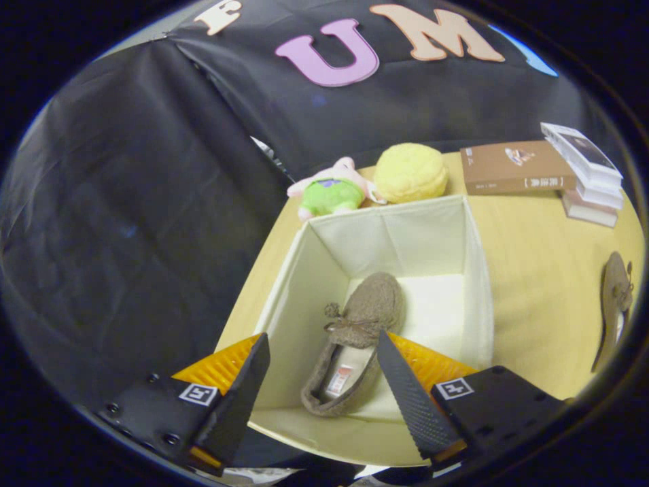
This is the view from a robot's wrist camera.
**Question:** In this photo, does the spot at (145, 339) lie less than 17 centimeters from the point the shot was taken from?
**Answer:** no

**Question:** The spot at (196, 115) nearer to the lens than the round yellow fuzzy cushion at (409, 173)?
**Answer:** no

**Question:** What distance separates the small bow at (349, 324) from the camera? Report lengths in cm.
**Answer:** about 27.0 centimeters

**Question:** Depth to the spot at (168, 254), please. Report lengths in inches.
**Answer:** about 18.0 inches

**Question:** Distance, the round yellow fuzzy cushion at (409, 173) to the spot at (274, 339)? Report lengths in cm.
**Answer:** about 38.2 centimeters

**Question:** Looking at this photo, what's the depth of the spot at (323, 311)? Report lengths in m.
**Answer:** about 0.293 meters

